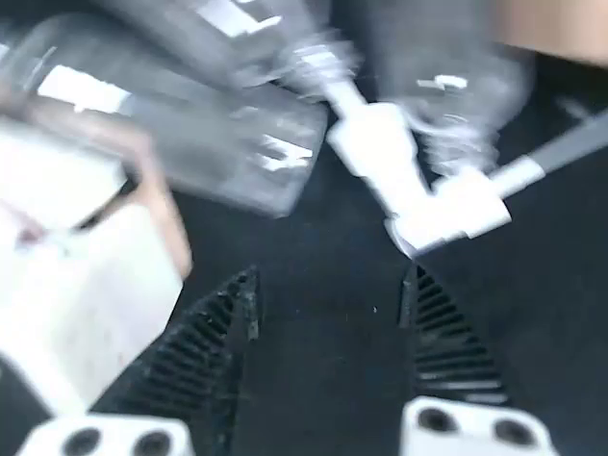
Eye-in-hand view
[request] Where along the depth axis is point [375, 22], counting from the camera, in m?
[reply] About 0.139 m
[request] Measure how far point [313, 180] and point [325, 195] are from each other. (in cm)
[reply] About 0.9 cm
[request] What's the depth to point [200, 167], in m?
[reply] About 0.178 m
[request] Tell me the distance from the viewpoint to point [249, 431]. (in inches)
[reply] About 9.7 in
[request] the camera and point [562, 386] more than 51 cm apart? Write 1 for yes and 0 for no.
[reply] 0
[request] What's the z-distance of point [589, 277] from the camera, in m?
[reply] About 0.210 m
